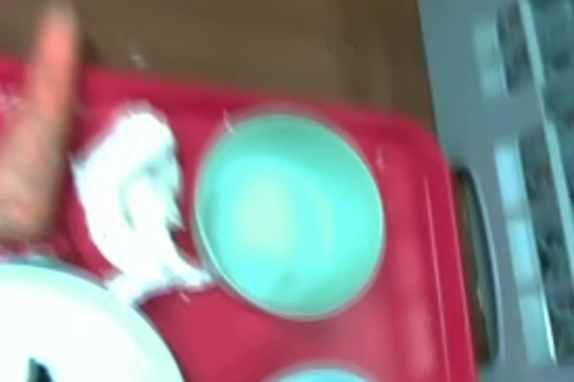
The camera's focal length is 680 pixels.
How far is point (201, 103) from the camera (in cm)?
41.7
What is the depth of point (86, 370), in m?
0.34
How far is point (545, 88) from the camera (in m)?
0.46
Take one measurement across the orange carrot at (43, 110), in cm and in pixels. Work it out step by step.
Real span ≈ 12.1 cm
Edge pixels: (2, 236), (74, 18)
Span in the image = √((74 − 2)² + (236 − 18)²) = 230 px
